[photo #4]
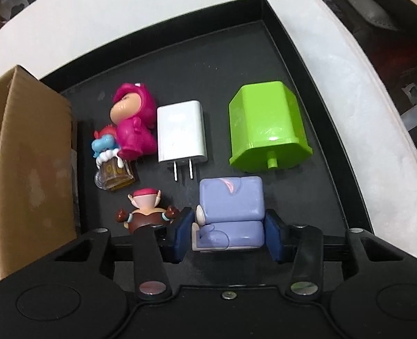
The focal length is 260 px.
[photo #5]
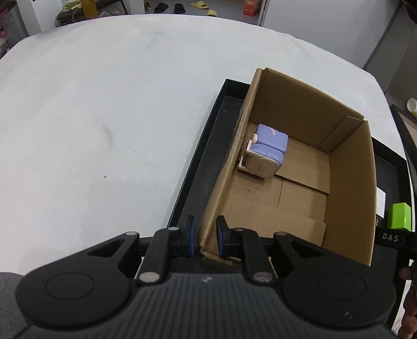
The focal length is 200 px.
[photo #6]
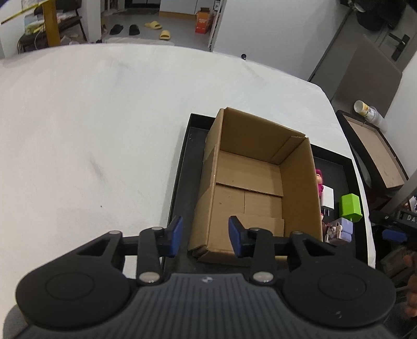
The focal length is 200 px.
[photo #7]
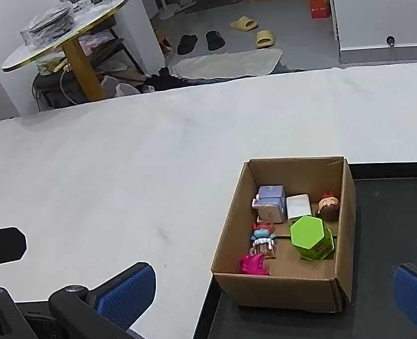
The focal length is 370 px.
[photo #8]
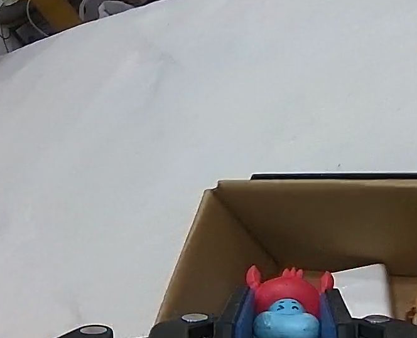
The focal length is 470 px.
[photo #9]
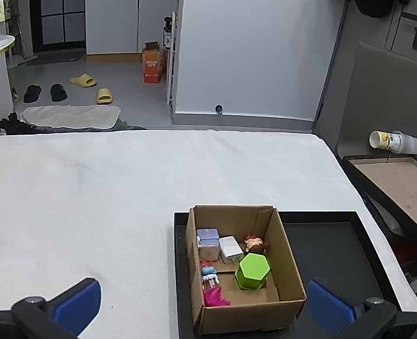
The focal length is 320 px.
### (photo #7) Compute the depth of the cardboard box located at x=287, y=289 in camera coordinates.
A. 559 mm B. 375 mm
B

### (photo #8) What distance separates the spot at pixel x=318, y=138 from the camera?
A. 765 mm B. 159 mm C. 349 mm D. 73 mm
C

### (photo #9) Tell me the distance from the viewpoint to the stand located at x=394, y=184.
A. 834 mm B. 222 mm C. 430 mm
A

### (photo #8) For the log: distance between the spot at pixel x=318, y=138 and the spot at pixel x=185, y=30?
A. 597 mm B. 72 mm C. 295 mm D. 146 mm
C

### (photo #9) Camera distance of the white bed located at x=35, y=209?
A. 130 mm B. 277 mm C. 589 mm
C

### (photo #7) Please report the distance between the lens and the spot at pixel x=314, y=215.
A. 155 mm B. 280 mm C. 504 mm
C

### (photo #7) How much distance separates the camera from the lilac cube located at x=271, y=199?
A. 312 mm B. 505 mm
B

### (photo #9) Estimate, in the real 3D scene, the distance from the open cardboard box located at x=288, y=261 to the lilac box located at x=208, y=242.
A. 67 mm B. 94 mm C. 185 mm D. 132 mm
D

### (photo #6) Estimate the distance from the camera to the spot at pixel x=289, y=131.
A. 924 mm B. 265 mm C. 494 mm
B

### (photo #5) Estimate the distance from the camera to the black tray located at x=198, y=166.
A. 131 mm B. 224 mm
B

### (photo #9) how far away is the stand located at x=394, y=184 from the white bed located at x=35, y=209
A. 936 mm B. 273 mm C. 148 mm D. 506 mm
A

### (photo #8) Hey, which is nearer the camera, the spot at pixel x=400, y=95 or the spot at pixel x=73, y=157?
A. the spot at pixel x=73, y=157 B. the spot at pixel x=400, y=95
B

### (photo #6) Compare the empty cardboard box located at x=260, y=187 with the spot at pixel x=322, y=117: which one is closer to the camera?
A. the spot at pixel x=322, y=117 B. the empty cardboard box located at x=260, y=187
B

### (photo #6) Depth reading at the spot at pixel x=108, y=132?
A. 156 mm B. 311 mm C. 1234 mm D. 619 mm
B

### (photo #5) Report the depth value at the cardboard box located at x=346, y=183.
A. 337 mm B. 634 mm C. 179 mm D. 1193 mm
C

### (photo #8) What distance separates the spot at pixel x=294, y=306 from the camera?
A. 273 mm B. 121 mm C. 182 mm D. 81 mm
B

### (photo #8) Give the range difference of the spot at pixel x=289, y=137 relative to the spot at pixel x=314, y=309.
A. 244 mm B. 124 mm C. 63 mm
A

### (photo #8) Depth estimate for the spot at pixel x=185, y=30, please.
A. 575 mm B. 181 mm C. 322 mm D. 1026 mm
A

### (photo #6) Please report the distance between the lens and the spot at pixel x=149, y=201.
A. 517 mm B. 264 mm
B

